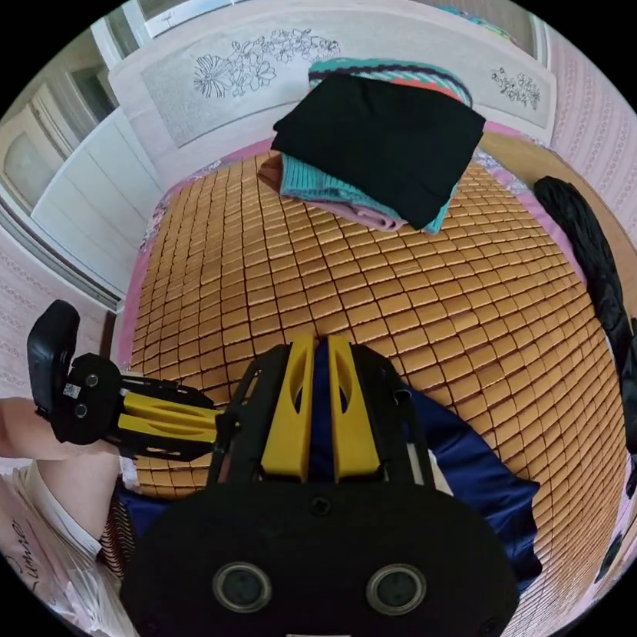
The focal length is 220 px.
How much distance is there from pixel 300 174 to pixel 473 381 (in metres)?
0.320

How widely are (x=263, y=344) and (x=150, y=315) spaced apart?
0.744 feet

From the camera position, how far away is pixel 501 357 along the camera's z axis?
0.190 m

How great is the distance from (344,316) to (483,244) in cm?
24.6

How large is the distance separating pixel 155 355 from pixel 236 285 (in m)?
0.160

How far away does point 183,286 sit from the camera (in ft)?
1.000

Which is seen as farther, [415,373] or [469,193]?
[469,193]

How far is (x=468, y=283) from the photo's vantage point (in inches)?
9.20

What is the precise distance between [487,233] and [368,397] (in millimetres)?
353

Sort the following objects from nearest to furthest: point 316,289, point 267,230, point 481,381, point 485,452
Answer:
point 485,452 < point 481,381 < point 316,289 < point 267,230

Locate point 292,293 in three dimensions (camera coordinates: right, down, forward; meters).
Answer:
(-0.033, -0.031, 0.264)

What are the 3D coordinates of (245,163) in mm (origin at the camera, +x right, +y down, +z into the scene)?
(-186, -406, 466)

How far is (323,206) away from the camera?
31.4cm

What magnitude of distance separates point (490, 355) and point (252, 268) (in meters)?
0.318

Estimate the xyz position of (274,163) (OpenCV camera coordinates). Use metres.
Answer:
(-0.066, -0.237, 0.281)

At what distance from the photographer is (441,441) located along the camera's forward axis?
158 millimetres

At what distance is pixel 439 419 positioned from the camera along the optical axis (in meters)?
0.169

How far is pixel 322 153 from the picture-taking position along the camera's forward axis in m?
0.222

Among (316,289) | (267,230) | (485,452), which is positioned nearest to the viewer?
(485,452)

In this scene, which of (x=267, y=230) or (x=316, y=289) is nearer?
(x=316, y=289)

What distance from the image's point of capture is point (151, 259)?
14.34 inches

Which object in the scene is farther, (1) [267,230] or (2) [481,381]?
(1) [267,230]

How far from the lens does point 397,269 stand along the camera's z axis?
0.836ft
